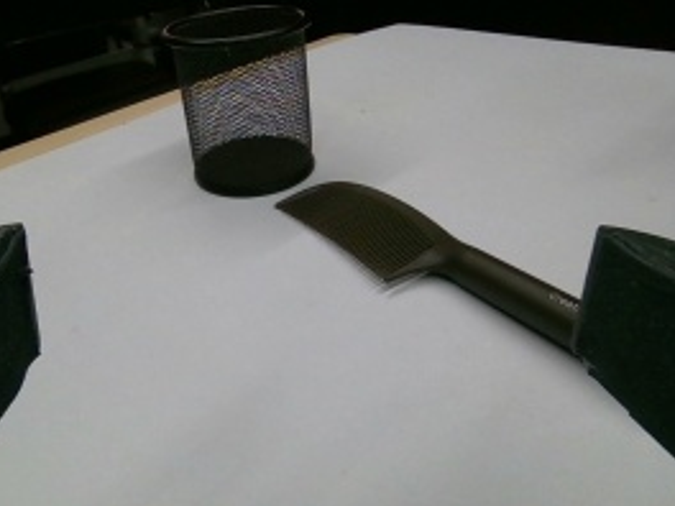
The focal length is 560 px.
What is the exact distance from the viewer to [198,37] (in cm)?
34.5

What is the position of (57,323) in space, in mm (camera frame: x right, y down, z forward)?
(-134, 34, 252)

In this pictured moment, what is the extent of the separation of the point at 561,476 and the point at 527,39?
1.754ft

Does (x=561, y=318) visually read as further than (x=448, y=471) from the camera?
Yes

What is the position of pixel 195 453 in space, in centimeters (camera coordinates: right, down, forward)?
(-5.1, 7.2, 19.5)

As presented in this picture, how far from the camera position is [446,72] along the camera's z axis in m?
0.532

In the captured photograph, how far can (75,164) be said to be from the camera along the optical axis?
1.320 ft

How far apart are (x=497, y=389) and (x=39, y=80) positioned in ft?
5.089

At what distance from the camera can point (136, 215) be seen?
0.336m

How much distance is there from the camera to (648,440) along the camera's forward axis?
20.2cm

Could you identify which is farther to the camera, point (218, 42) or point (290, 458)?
point (218, 42)

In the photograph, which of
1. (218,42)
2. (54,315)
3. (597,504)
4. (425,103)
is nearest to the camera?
(597,504)

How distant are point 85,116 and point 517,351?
113.2 cm

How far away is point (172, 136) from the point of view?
0.437 metres

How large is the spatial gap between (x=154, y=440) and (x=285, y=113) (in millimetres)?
206

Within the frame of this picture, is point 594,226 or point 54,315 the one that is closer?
point 54,315

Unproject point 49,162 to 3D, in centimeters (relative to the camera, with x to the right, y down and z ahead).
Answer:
(-22.5, -7.1, 40.8)

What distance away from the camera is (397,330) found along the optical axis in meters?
0.246

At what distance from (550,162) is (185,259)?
238 millimetres

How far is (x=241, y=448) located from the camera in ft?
0.647

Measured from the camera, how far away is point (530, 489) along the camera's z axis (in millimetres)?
186

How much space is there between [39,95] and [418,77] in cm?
110.5

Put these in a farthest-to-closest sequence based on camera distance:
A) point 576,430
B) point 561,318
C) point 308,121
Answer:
point 308,121
point 561,318
point 576,430
